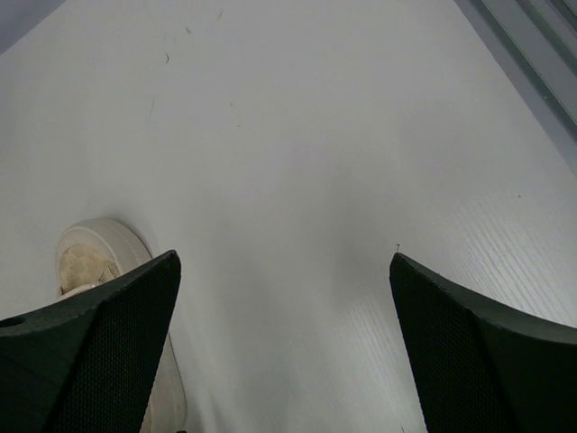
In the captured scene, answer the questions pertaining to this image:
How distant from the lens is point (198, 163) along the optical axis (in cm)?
38.9

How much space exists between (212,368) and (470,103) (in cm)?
34.4

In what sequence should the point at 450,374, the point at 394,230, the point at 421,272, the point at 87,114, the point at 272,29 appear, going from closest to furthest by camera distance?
the point at 450,374 < the point at 421,272 < the point at 394,230 < the point at 272,29 < the point at 87,114

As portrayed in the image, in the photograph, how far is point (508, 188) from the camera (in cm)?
28.3

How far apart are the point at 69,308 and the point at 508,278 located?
0.966 feet

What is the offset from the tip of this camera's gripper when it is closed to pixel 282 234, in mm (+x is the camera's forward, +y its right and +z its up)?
(194, -4, 0)

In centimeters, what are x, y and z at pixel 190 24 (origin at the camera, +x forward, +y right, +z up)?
(42.2, -12.0, 23.1)

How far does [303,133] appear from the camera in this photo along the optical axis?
0.351 m

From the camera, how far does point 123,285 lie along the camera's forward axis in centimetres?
10.8

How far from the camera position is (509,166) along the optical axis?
0.285 metres

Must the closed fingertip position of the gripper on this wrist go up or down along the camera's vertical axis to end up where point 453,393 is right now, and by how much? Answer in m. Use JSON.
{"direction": "down", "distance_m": 0.027}

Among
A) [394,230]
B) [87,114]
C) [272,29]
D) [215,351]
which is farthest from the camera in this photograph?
[87,114]

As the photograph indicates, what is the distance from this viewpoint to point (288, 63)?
1.207 feet

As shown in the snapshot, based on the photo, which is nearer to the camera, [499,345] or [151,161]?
[499,345]

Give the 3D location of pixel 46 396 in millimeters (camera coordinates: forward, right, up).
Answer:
(74, -52, -38)

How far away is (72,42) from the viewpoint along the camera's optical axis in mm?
493

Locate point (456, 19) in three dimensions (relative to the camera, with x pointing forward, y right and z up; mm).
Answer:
(316, 151, 178)

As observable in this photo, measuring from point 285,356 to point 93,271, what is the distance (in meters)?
0.214

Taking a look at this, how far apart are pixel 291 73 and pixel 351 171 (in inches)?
4.93

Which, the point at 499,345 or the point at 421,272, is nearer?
the point at 499,345

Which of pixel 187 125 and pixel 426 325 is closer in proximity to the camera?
pixel 426 325

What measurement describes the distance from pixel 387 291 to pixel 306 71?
229 millimetres

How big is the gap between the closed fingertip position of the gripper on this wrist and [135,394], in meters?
0.071

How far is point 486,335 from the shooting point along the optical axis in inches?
2.82

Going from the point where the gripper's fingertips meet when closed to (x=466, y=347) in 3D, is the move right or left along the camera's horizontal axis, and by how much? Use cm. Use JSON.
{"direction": "right", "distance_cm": 4.3}

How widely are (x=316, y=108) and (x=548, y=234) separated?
226mm

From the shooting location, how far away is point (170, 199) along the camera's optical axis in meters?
0.395
